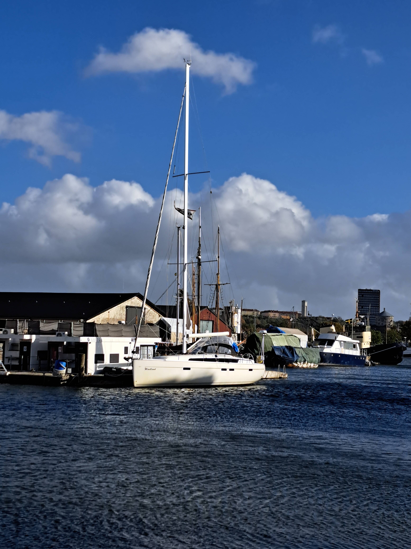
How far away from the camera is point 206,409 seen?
34312mm

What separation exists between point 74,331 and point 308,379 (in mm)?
27223

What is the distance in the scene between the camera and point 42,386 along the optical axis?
4369 centimetres

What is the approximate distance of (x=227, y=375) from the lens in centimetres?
4484

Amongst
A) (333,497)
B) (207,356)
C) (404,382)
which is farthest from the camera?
(404,382)

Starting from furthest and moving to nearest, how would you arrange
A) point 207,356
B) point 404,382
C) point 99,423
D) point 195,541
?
point 404,382, point 207,356, point 99,423, point 195,541

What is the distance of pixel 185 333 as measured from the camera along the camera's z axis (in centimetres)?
4419

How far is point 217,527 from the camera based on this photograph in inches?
559

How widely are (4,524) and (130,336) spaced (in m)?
38.4

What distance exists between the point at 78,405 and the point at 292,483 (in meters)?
18.9

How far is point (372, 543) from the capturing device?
43.8 ft

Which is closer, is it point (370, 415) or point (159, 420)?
point (159, 420)

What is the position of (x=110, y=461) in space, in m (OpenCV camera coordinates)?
(-3.40, 6.68, 20.62)

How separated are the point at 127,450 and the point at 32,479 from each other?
5.06 meters

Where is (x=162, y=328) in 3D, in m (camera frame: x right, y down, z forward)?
(-5.39, 6.70, 72.00)

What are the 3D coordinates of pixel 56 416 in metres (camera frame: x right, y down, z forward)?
(-7.75, 7.38, 30.00)

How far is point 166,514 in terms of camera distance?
49.6ft

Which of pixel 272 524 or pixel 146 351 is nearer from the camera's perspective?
pixel 272 524

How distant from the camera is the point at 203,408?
113 feet

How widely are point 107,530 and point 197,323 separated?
2421 inches

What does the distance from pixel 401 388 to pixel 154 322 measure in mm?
34942

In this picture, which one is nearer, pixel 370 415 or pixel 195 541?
pixel 195 541

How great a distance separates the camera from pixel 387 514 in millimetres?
15555
